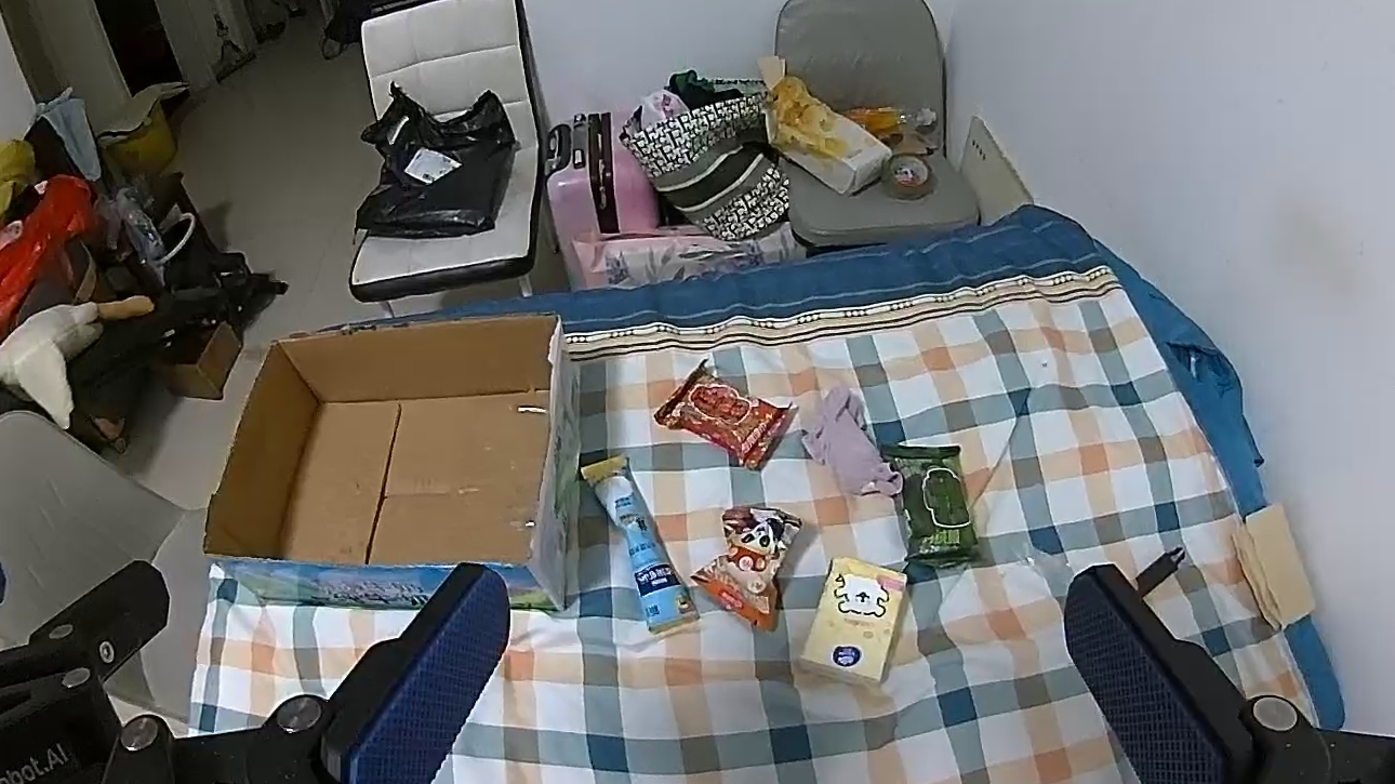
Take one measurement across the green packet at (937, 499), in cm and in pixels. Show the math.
Real size ≈ 6.0 cm
Endpoints: (900, 506), (965, 494)
Apparent size = √((965 − 900)² + (506 − 494)²) = 66 px
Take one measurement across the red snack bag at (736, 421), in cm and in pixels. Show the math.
Real size ≈ 11.2 cm
Endpoints: (678, 390), (775, 442)
Apparent size = √((775 − 678)² + (442 − 390)²) = 110 px
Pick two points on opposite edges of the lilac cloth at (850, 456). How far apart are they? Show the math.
Real size ≈ 10.0 cm
Endpoints: (821, 402), (870, 492)
Apparent size = √((870 − 821)² + (492 − 402)²) = 102 px
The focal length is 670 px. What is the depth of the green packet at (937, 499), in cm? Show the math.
Depth = focal length × real size / apparent size = 670 × 6.0 / 66 = 60.9 cm
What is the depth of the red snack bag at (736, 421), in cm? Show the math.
Depth = focal length × real size / apparent size = 670 × 11.2 / 110 = 68.2 cm
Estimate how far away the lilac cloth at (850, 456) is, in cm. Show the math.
Depth = focal length × real size / apparent size = 670 × 10.0 / 102 = 65.7 cm
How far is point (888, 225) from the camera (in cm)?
137.0
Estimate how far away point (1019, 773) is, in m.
0.465
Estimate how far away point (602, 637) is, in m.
0.522
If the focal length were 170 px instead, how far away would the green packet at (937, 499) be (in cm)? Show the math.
Depth = focal length × real size / apparent size = 170 × 6.0 / 66 = 15.5 cm
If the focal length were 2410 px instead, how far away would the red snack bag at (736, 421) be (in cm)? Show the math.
Depth = focal length × real size / apparent size = 2410 × 11.2 / 110 = 245.4 cm
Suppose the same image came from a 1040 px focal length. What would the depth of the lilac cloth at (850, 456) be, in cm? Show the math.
Depth = focal length × real size / apparent size = 1040 × 10.0 / 102 = 102.0 cm
